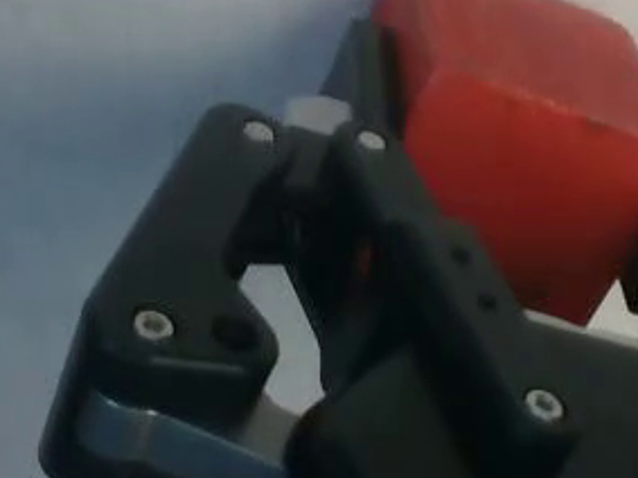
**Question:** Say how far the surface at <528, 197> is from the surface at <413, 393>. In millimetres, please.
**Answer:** 76

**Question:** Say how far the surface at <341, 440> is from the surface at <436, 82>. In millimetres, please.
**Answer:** 84

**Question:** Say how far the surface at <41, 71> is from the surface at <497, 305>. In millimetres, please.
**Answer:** 130

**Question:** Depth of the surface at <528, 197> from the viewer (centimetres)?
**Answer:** 21.8

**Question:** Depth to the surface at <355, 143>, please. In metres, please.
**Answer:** 0.190

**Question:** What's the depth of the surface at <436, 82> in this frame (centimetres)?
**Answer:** 20.9

